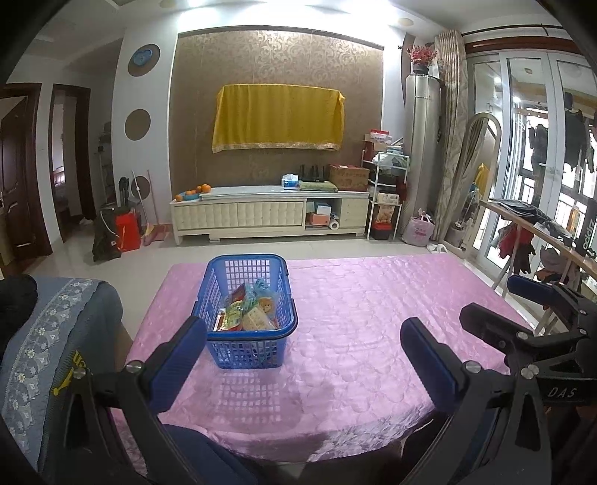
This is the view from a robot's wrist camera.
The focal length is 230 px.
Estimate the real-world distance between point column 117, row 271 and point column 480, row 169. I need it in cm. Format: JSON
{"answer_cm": 421}

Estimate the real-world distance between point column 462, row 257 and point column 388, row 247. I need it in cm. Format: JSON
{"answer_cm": 79}

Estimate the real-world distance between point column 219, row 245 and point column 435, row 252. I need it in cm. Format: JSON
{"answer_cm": 188}

